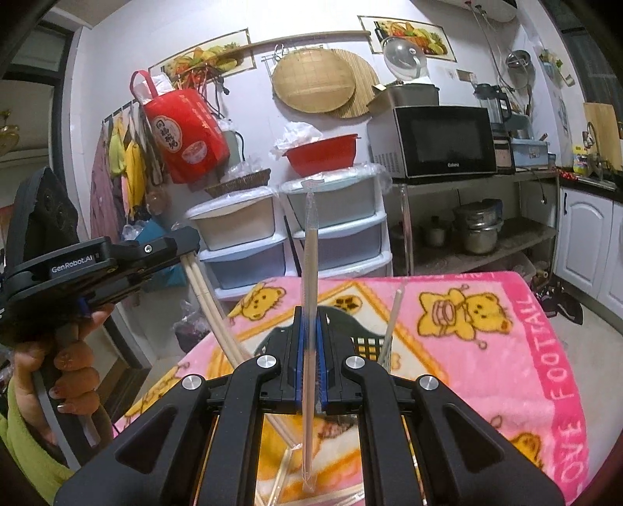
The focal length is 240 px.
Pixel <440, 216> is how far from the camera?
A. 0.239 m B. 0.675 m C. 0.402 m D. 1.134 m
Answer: D
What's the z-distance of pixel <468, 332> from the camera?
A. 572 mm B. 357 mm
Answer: B
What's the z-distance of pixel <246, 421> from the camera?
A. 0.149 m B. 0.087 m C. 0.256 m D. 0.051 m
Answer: D
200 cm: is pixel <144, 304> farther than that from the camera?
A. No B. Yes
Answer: A
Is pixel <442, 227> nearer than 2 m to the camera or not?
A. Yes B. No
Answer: A
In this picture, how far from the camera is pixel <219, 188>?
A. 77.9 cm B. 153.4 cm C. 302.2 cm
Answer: A
